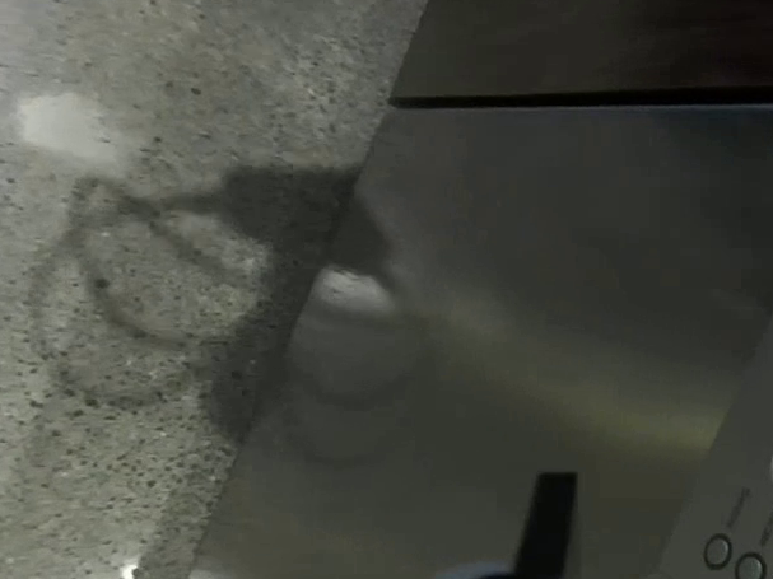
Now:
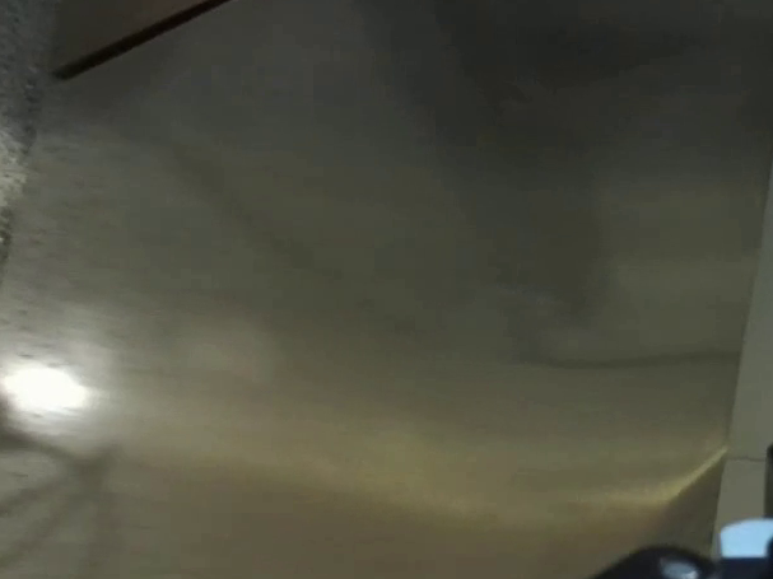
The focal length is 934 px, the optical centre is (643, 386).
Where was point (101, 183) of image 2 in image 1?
[405, 201]
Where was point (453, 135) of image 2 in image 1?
[604, 281]
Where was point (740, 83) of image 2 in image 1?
[747, 333]
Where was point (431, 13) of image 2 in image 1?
[615, 187]
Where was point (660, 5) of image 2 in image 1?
[728, 255]
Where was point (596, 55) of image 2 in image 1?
[688, 270]
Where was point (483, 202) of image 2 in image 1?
[606, 337]
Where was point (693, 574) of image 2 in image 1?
on the gripper
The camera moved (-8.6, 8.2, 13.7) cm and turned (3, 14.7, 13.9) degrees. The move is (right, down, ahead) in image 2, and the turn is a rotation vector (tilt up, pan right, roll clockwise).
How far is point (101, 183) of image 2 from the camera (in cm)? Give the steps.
Match in image 1: (405, 201)
Lens distortion: small
With the camera's turn undone = (405, 201) rotated by (-3, -14.7, -13.9) degrees = (93, 333)
Parallax in y = 333 - 183 = 150 px
Pixels from centre = 333 - 386 = -53 px
Depth = (focal length * move down - pixels from centre * move ahead) / parallax = (934 * 8.2 - (-53) * 13.7) / 150 = (7658.8 - (-726.1)) / 150 = 8384.9 / 150 = 55.9 cm
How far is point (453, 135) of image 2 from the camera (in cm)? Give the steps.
Match in image 1: (604, 281)
Lens distortion: small
With the camera's turn undone = (604, 281) rotated by (-3, -14.7, -13.9) degrees = (339, 369)
Parallax in y = 369 - 135 = 234 px
Pixels from centre = 369 - 386 = -17 px
Depth = (focal length * move down - pixels from centre * move ahead) / parallax = (934 * 8.2 - (-17) * 13.7) / 234 = (7658.8 - (-232.9)) / 234 = 7891.7 / 234 = 33.7 cm
